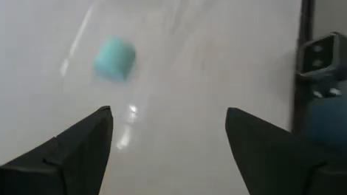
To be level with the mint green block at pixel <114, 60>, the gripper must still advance 13 cm.
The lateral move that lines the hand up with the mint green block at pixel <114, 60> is 5 cm to the left.
